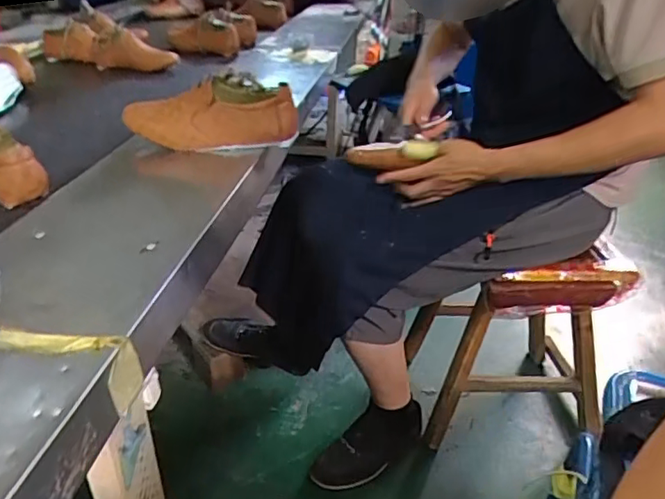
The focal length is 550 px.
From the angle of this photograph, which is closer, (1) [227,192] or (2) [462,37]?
(1) [227,192]

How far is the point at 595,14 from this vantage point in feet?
2.90

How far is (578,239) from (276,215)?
523mm

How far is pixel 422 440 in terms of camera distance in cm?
115.3

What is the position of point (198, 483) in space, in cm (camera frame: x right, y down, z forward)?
(-26.3, 45.9, 107.0)

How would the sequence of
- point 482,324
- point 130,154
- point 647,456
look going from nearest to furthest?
point 647,456 < point 130,154 < point 482,324

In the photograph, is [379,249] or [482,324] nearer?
[379,249]

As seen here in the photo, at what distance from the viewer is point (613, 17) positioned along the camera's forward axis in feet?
2.79

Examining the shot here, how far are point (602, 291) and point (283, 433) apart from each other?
709mm

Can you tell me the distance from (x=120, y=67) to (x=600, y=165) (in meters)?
1.24

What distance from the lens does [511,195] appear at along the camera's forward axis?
94.6cm

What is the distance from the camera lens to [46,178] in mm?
754

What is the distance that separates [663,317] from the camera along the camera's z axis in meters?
1.82

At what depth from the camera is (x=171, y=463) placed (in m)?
1.09

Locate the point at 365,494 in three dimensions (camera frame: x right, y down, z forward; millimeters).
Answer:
(64, 482, 1098)

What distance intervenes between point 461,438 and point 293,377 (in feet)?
1.36

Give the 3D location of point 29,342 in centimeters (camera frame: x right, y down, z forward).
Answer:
(-24.6, 7.6, 43.4)

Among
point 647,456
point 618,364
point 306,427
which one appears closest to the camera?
point 647,456

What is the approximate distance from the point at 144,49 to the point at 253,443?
3.395 feet

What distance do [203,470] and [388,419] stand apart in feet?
1.26

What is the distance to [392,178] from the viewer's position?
3.166ft

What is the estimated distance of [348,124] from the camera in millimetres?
2900

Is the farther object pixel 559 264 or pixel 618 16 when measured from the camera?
pixel 559 264
